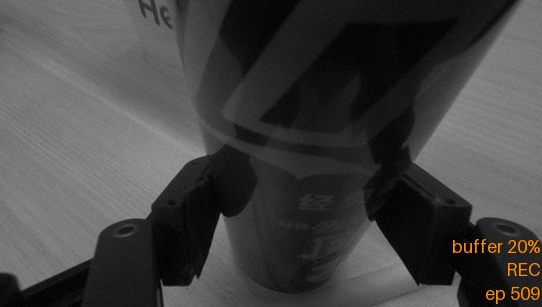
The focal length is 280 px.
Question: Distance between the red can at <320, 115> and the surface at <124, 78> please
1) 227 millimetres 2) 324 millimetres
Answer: 1)

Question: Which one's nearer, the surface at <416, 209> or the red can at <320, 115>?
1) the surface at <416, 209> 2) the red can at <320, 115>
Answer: 2)

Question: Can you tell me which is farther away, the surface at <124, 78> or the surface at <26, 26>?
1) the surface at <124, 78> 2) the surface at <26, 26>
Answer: 2)

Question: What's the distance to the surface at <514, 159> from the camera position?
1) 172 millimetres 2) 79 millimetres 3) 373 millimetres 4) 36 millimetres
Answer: 1)

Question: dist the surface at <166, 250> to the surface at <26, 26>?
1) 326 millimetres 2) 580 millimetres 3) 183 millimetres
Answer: 1)

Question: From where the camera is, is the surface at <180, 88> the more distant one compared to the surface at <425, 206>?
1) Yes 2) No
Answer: 1)

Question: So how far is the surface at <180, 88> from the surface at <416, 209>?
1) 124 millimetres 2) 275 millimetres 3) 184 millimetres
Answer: 3)

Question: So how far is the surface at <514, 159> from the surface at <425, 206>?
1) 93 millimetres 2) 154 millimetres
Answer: 2)

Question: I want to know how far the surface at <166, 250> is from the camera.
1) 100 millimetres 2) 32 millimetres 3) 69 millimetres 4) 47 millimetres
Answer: 3)

